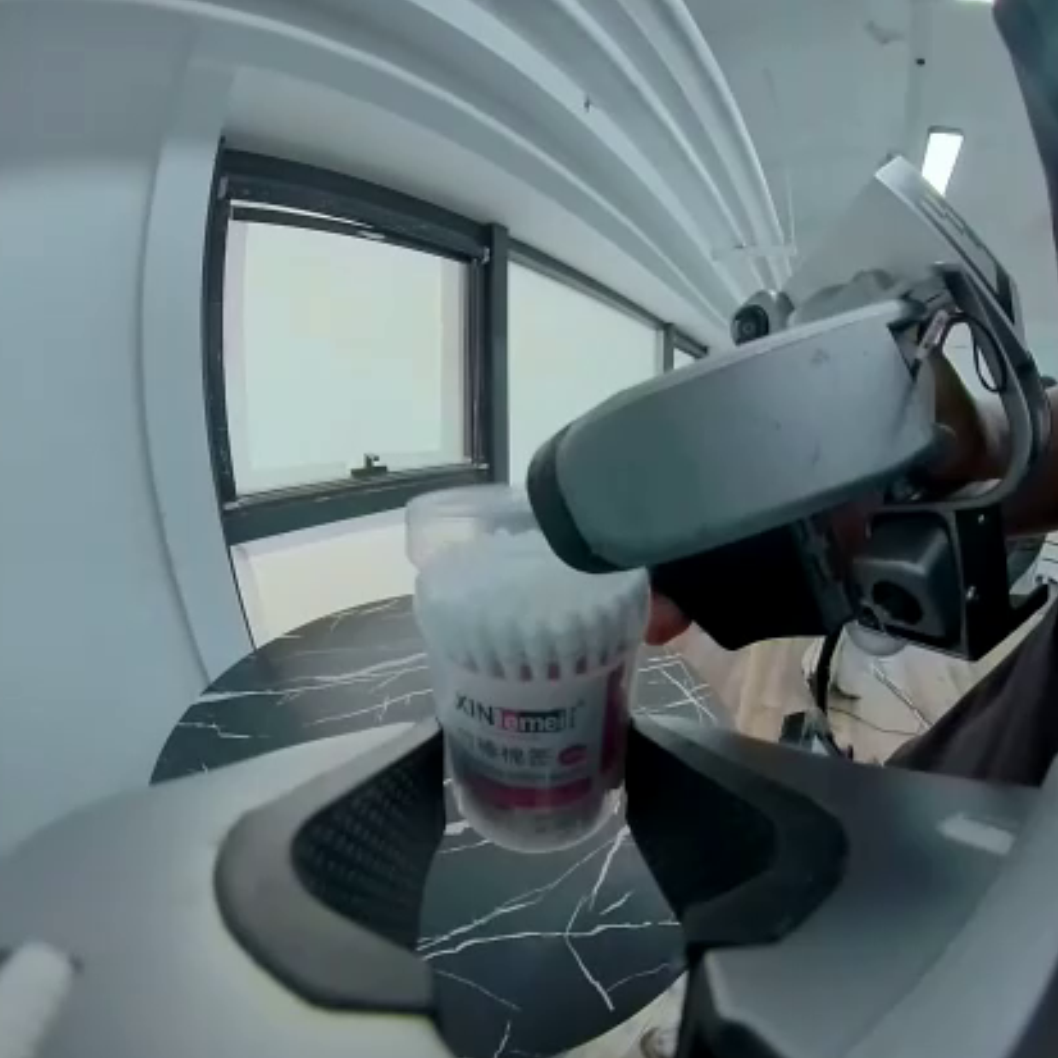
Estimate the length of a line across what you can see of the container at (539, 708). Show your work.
Physical size ≈ 4.3 cm
Edge pixels: (434, 677), (635, 657)
Size in pixels = √((635 − 434)² + (677 − 657)²) = 202 px
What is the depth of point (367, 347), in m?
1.007
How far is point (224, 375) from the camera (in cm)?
69.6
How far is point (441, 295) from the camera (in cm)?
114.5
